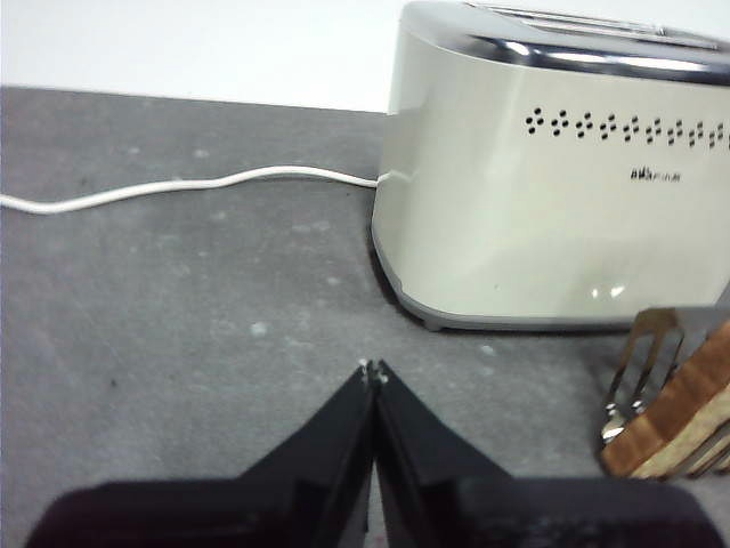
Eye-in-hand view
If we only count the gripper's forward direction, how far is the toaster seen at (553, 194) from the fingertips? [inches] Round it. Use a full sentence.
The along-axis distance from the fingertips to the toaster seen at (553, 194) works out to 6 inches.
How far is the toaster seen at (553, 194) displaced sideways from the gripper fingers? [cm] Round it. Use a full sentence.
Seen from the wrist camera, the toaster seen at (553, 194) is offset from the fingertips by 10 centimetres right.
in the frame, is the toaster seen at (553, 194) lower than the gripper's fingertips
No.
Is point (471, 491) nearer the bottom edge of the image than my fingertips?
Yes.
